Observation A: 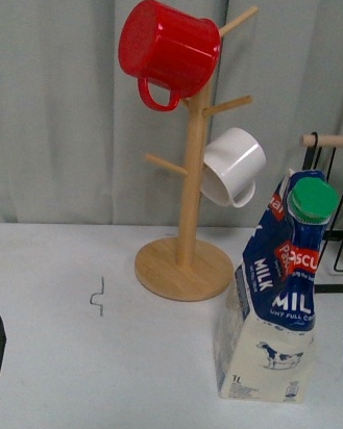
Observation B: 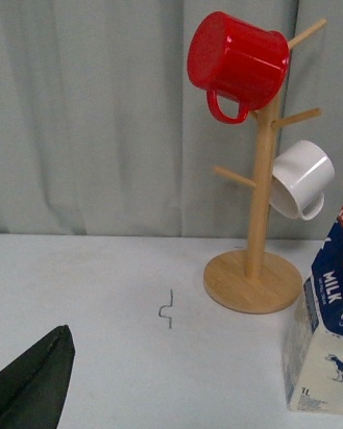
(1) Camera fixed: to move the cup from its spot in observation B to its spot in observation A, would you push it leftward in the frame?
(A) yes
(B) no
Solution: (A)
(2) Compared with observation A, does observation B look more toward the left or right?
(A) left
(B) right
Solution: (A)
